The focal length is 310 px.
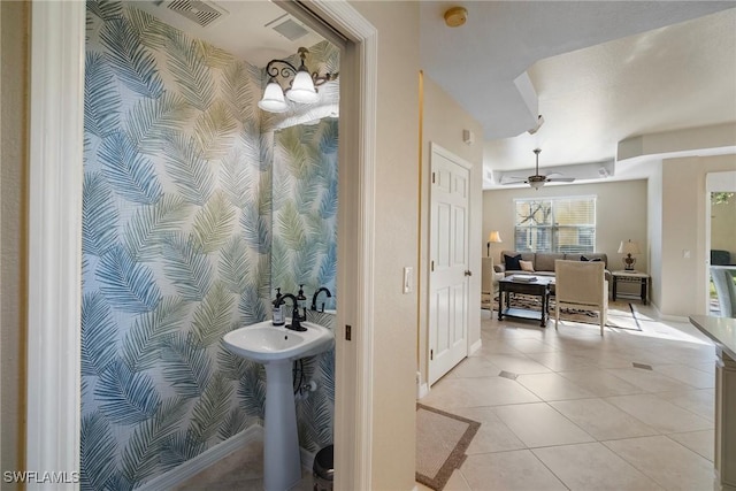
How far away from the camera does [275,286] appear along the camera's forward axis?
2.22 metres

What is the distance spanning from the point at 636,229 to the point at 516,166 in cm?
303

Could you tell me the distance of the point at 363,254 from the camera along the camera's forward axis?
122 centimetres

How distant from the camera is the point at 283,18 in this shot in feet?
5.83

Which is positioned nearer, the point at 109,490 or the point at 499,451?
the point at 109,490

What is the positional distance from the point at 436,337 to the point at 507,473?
1.18 metres

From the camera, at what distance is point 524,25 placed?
192 cm

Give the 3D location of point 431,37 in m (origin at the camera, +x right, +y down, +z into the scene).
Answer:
(0.43, -1.39, 2.09)

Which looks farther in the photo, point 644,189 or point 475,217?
point 644,189

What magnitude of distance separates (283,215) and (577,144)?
5.42 metres

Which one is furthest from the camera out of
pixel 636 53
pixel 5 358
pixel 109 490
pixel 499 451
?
pixel 636 53

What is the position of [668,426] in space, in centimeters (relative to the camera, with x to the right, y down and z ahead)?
(220, 132, 229)

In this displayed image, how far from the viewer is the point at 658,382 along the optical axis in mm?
2990

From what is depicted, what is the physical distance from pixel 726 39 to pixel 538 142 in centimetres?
276

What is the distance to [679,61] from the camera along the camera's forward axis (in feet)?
8.98

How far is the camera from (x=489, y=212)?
8.74 meters

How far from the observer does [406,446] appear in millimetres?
1502

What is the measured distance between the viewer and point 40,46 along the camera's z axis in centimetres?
49

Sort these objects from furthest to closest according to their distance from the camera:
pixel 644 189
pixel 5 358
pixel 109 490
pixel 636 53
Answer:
1. pixel 644 189
2. pixel 636 53
3. pixel 109 490
4. pixel 5 358

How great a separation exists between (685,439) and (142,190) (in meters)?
3.78

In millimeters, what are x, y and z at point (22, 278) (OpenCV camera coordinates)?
(-531, 51, 483)

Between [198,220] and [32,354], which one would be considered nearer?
[32,354]

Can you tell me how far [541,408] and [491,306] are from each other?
2808 millimetres
